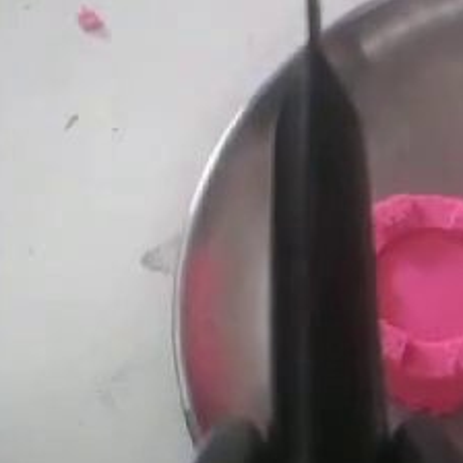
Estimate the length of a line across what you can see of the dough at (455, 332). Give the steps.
Physical size ≈ 7.1 cm
Opposite edges: (451, 197), (458, 408)
Size in the image = √((458 − 451)² + (408 − 197)²) = 211 px
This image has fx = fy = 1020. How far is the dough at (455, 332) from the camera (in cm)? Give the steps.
Distance from the camera = focal length × physical size ÷ size in the image = 1020 × 7.1 ÷ 211 = 34.3 cm
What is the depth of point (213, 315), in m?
0.359
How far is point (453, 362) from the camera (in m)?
0.323
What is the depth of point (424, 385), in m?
0.323
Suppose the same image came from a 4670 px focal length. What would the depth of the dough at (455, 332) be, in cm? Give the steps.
Distance from the camera = focal length × physical size ÷ size in the image = 4670 × 7.1 ÷ 211 = 157.1 cm
